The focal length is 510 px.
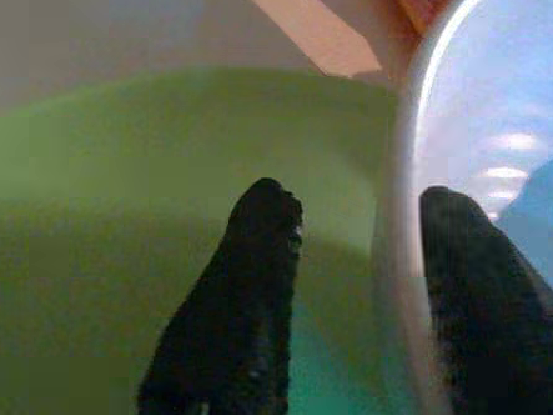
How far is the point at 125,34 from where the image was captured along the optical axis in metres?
0.157

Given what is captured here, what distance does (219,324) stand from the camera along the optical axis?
0.065m

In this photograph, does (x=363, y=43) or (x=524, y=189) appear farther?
(x=363, y=43)

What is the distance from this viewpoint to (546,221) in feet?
0.468

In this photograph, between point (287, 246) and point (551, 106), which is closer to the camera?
point (287, 246)

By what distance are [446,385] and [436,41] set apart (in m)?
0.053

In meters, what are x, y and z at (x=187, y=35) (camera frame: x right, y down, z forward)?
(-0.029, -0.058, 0.169)

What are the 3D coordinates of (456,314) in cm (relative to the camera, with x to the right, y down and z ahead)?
(2.4, 1.4, 6.6)

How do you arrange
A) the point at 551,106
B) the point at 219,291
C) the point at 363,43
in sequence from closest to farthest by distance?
the point at 219,291
the point at 551,106
the point at 363,43

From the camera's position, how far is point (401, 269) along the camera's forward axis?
2.85 inches

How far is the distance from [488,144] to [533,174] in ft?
0.071

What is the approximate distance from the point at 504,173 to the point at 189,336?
10.7 centimetres

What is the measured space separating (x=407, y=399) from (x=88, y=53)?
0.422 feet

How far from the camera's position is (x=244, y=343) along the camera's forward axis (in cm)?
6.2

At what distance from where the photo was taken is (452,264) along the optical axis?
0.227 ft

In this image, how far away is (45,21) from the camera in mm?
147

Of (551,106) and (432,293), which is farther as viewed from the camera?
(551,106)

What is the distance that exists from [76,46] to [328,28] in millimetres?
102

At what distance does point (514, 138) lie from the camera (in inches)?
5.20

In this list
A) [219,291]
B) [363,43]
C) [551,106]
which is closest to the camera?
[219,291]

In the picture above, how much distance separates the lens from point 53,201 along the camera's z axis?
0.378 ft

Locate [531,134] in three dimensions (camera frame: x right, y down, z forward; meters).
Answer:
(0.070, -0.020, 0.133)

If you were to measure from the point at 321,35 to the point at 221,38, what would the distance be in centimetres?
4.6
